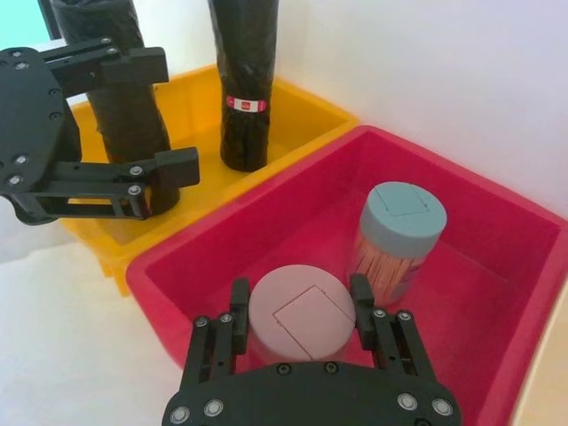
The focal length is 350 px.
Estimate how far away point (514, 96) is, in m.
0.248
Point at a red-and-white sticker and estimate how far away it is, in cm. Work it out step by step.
Pixel: (243, 106)
Endpoints: (227, 102), (266, 108)
Span in the image = sqrt((266 - 227)^2 + (108 - 102)^2) = 39 px
Actual span: about 3.4 cm
Distance from the camera = focal length * actual span / span in the image = 350 * 3.4 / 39 = 30.5 cm
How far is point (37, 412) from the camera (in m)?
0.194
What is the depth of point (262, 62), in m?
0.270
